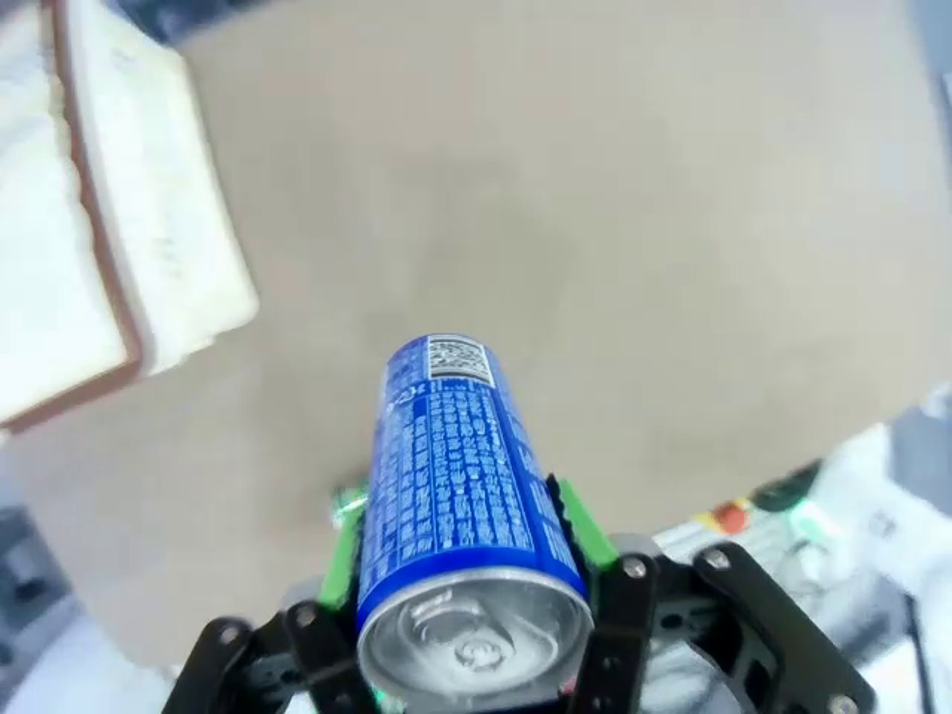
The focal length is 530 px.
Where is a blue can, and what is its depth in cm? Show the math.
Location: (457, 484)
Opposite edges: (365, 524), (561, 524)
Span in the image = 561 - 365 = 196 px
Real span ≈ 4.3 cm
Distance = focal length · real span / span in the image = 530 · 4.3 / 196 = 11.6 cm
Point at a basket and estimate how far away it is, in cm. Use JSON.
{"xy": [103, 253], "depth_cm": 22.0}
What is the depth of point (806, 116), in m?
0.442
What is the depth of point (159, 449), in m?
0.458
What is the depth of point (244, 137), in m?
0.390
